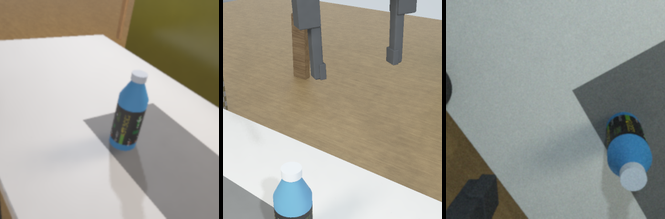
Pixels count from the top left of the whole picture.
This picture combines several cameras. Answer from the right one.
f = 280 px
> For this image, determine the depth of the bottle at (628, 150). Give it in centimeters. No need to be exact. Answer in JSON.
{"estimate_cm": 33}
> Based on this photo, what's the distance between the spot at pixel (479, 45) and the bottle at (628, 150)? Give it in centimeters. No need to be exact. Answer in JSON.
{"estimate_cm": 29}
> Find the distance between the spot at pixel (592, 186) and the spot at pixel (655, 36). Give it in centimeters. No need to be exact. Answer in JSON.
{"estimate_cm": 28}
